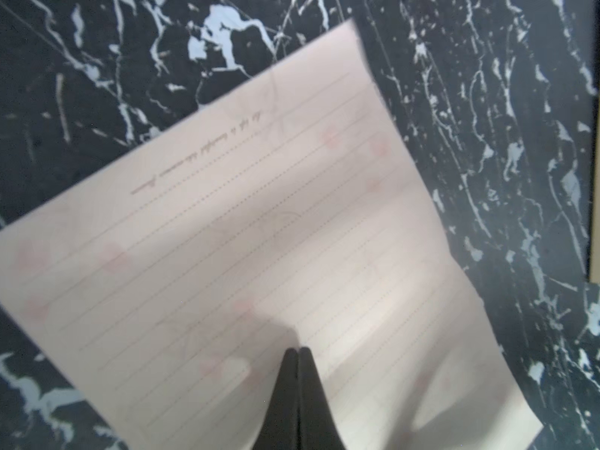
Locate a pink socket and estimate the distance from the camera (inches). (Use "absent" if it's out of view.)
absent

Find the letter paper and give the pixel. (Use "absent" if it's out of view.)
x=259, y=234

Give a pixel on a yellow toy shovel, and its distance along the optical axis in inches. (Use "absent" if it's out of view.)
absent

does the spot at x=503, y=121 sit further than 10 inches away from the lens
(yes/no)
No.

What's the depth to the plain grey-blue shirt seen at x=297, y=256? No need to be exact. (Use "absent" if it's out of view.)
absent

